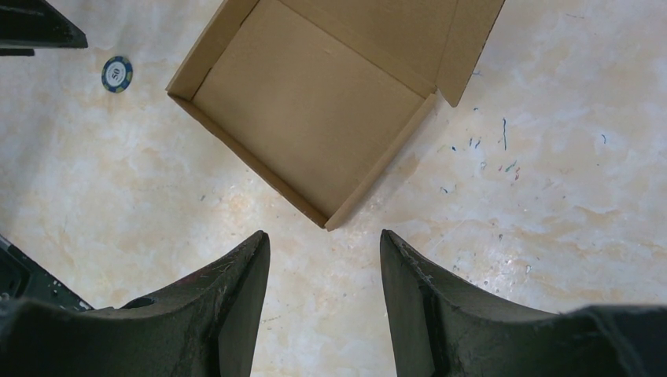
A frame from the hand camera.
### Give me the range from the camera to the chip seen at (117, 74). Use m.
0.36

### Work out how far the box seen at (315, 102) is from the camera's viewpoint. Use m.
0.30

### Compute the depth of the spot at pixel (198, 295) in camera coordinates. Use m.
0.08

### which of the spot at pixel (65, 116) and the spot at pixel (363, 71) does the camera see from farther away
spot at pixel (65, 116)

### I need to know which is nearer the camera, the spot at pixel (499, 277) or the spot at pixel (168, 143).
spot at pixel (499, 277)

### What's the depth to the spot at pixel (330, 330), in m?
0.29

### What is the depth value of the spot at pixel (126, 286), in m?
0.35

